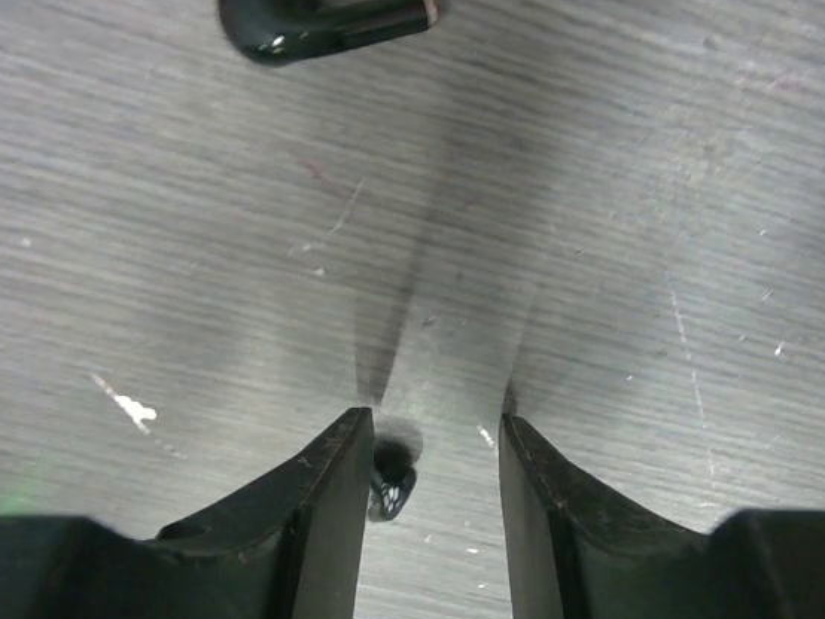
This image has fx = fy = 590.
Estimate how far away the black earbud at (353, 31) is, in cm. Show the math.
Physical span ≈ 3.1 cm
Endpoints: (225, 31), (425, 31)
Apparent span = 425 − 225 = 200 px
Depth = focal length × physical span ÷ apparent span = 590 × 3.1 ÷ 200 = 9.1 cm
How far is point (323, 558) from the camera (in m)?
0.090
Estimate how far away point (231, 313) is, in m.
0.137
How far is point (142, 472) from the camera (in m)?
0.181
